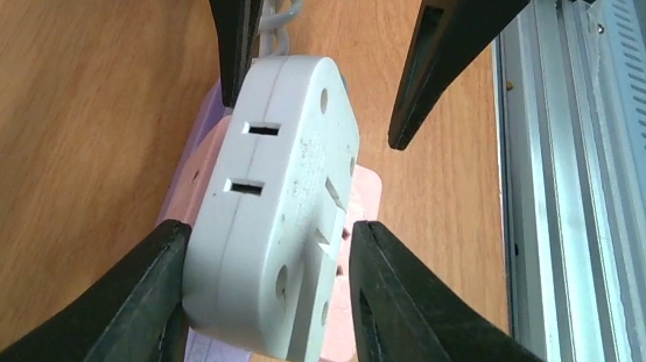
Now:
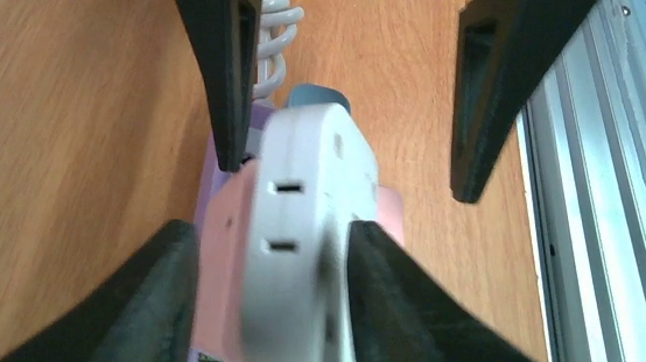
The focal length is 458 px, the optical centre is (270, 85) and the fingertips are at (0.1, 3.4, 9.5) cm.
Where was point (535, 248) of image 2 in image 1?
[504, 248]
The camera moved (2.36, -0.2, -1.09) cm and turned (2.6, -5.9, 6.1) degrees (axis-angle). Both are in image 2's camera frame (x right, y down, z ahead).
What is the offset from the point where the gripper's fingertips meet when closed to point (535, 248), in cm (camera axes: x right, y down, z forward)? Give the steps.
Same point in image 1: (504, 248)
Lens distortion: small
Without the rotation = (504, 248) rotated by (-2.6, 5.9, -6.1) degrees = (591, 252)
Shift in x = 591 - 535 = 56 px
Pixels from centre = 591 - 270 = 321 px
Depth = (focal length · move right - pixels from centre · move ahead) / shift = (458 · 2.36 - 321 · (-1.09)) / 56 = (1080.88 - (-349.89)) / 56 = 1430.77 / 56 = 25.5 cm
Right of the camera ≈ 15.0 cm
Down from the camera ≈ 9.2 cm
Offset = (right, down, depth) - fingertips = (15.0, 9.2, 25.5) - (0.1, 3.4, 9.5) = (14.9, 5.8, 16.0) cm
Between the fingers? no
